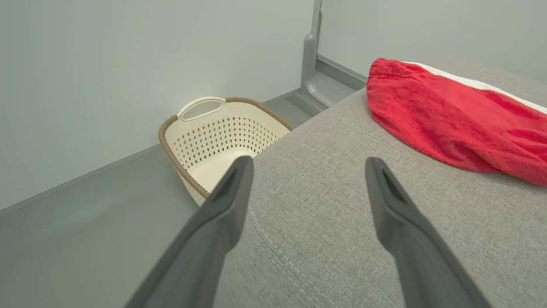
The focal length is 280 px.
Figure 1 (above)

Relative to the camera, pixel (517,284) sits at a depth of 0.166 m.
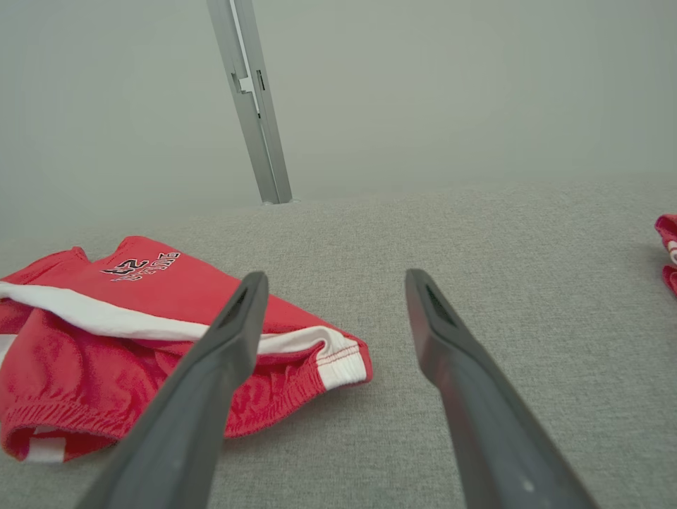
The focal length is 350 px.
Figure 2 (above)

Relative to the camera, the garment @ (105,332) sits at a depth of 0.214 m.
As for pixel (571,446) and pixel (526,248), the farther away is pixel (526,248).
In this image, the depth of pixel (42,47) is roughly 0.632 m.
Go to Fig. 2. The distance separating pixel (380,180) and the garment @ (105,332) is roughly 0.613 m.
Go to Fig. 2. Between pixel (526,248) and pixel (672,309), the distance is 0.101 m.
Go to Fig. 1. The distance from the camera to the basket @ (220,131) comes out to 0.701 m.
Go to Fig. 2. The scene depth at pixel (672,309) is 0.227 m.
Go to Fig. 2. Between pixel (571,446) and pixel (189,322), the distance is 0.216 m.
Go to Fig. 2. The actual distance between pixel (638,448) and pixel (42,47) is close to 0.996 m.
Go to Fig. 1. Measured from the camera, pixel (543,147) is 0.208 m away.
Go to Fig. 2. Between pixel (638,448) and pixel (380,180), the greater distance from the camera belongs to pixel (380,180).
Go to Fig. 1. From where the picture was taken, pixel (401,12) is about 0.784 m away.
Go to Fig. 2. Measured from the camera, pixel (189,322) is 0.213 m away.
